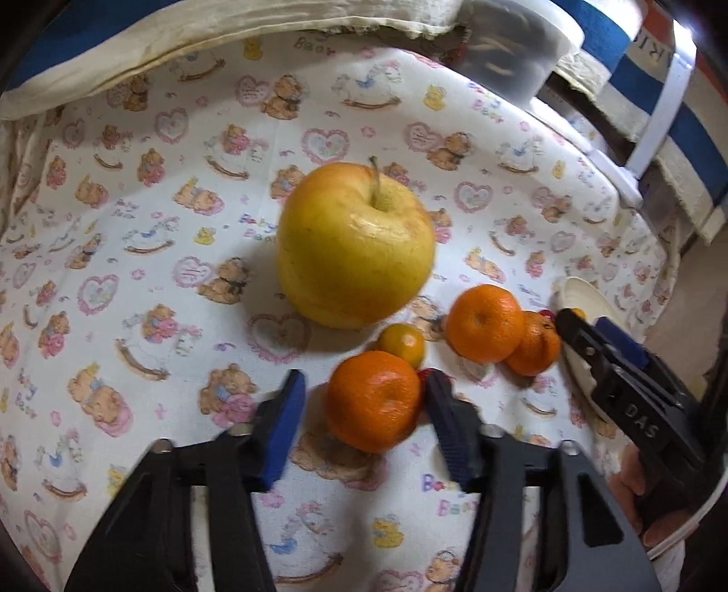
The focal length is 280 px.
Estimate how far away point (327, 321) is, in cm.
13.9
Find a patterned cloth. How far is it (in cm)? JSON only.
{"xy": [182, 205], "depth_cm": 18.3}
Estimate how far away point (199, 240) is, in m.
0.170
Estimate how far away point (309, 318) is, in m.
0.143
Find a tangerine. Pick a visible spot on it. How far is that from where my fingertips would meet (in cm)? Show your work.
Where the fingertips would meet: pixel (362, 377), depth ≈ 13.1 cm
Tangerine: pixel (374, 401), depth ≈ 10.0 cm
Forward = object depth − fingertip depth = 10.0 − 13.1 = -3.1 cm
Right of the fingertips ≈ 0.5 cm
Down from the fingertips ≈ 0.2 cm
Distance = √(forward² + right² + down²) = √((-3.1)² + 0.5² + 0.2²) = 3.1 cm
